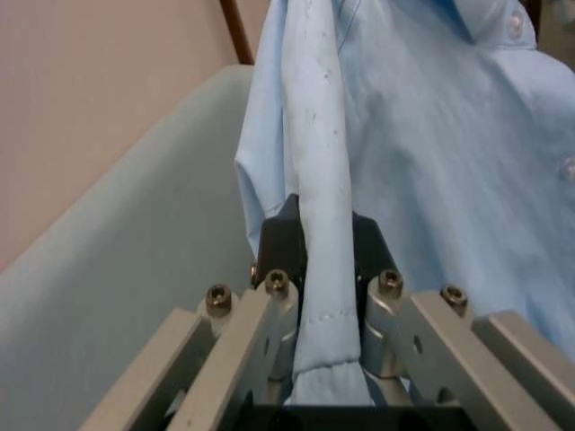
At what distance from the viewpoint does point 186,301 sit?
0.57 metres
